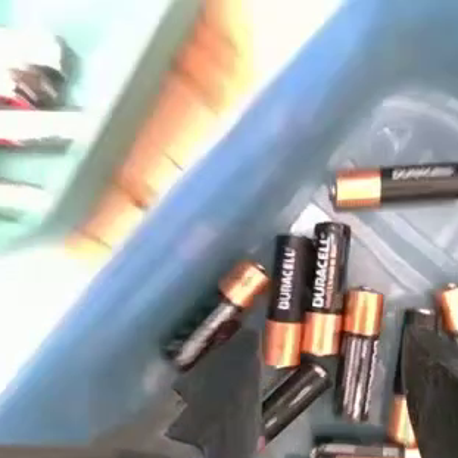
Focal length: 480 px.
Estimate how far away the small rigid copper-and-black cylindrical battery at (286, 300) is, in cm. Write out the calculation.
Actual size ≈ 4.7 cm
Opposite edges: (279, 367), (294, 236)
Size in pixels = √((294 - 279)² + (367 - 236)²) = 132 px
Depth = focal length · actual size / size in pixels = 480 · 4.7 / 132 = 17.1 cm
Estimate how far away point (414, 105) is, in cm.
18.2
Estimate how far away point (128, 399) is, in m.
0.172
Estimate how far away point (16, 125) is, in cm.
17.9
